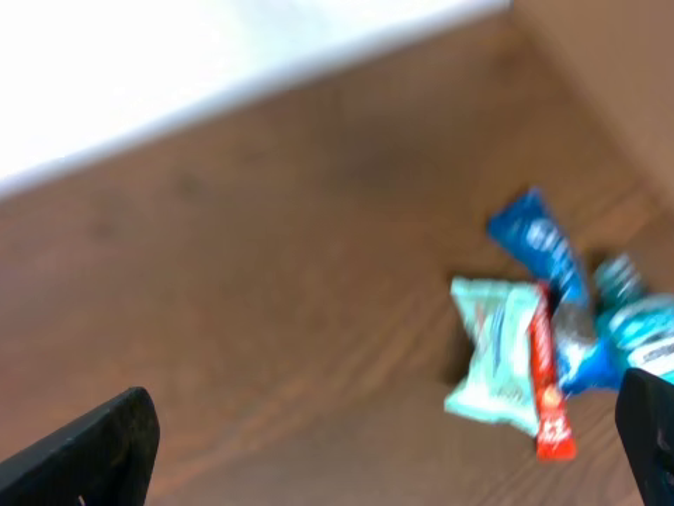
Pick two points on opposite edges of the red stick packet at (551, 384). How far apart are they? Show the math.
Real span ≈ 15.6 cm
Edge pixels: (545, 288), (557, 458)
Apparent span = √((557 - 545)² + (458 - 288)²) = 170 px
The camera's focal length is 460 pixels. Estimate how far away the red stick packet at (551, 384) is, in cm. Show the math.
Distance from the camera = focal length · real span / apparent span = 460 · 15.6 / 170 = 42.2 cm
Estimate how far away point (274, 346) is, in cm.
43.8
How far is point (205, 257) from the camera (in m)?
0.467
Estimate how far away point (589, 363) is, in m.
0.413
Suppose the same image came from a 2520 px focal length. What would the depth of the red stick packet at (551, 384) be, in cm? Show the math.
Distance from the camera = focal length · real span / apparent span = 2520 · 15.6 / 170 = 231.2 cm
